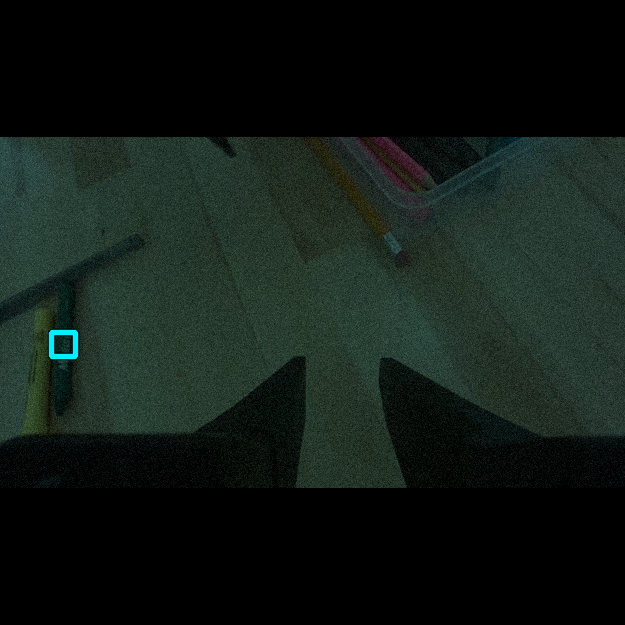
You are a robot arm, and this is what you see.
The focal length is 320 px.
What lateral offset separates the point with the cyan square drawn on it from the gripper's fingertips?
16.7 cm left
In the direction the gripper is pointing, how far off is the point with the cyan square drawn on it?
8.2 cm
